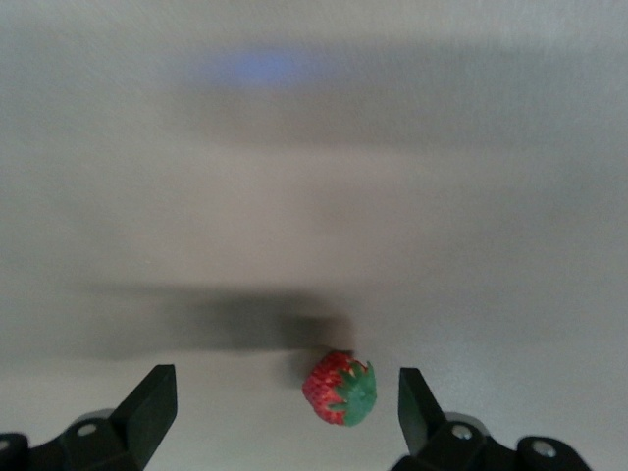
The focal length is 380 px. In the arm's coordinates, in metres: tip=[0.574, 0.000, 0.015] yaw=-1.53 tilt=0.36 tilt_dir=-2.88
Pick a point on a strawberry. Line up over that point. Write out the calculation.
Strawberry: pixel (339, 388)
Where the gripper would land: (289, 342)
Gap right in the picture ~ 0.021 m
Gap up in the picture ~ -0.008 m
Picture right, in the arm's axes = (cos(yaw), sin(yaw)) = (cos(-1.53), sin(-1.53)) = (0.041, -0.999)
Picture up, in the arm's axes = (-sin(yaw), cos(yaw)) = (0.999, 0.041)
Move = gap right * picture right + gap up * picture up = 0.021 * (0.041, -0.999) + (-0.008) * (0.999, 0.041) = (-0.007, -0.021) m
Target = tip + move = (0.574, 0.000) + (-0.007, -0.021) = (0.567, -0.021) m
Length of the move = sqrt((-0.007)**2 + (-0.021)**2) = 0.022 m
Lined up to begin with (within 0.02 m)? 0.022 >= 0.02, so no
